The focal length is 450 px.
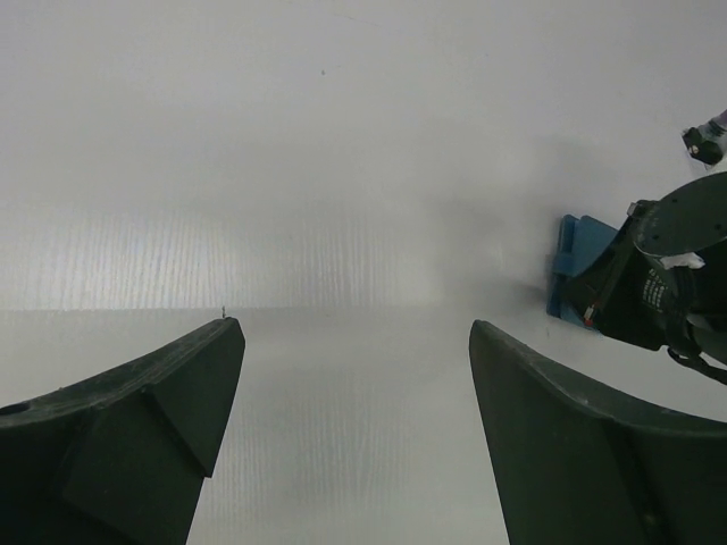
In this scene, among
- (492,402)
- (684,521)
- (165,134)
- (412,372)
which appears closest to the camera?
(684,521)

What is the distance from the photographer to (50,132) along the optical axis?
277 mm

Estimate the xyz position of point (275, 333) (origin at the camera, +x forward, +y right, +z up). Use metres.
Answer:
(0.317, -0.064, -0.041)

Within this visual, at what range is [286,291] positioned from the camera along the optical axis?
0.323 metres

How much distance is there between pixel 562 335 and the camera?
1.385 feet

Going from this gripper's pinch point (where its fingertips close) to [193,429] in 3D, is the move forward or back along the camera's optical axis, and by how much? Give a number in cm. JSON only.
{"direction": "back", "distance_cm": 4.0}

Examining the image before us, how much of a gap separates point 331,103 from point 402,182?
85mm

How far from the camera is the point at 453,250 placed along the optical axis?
0.384 meters

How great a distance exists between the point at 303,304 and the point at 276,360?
4.4cm

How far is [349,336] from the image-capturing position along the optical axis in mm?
338

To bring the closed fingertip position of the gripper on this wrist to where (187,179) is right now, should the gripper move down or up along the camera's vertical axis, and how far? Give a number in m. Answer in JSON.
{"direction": "up", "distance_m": 0.081}

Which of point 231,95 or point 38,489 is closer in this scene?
point 38,489

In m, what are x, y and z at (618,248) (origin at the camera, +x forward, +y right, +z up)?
(0.309, 0.176, 0.019)

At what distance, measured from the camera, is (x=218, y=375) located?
0.127 meters

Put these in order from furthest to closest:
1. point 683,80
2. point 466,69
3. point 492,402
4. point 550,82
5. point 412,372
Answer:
point 683,80 > point 550,82 > point 466,69 > point 412,372 > point 492,402

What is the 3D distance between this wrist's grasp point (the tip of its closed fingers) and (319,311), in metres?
0.184

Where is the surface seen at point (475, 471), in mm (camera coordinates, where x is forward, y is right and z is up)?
(367, 90, -163)

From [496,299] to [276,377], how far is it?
0.667 ft

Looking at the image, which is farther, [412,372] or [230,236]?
[412,372]

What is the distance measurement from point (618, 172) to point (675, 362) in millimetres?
218

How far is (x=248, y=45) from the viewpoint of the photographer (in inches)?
13.15

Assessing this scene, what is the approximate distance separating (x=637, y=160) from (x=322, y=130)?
371 millimetres

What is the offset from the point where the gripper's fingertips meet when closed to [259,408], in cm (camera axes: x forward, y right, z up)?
(15.7, -6.9, -7.6)

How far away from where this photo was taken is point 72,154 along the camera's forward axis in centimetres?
28.1

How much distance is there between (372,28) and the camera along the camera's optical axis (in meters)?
0.379

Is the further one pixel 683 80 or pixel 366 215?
pixel 683 80

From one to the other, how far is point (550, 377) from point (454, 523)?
12.56 inches
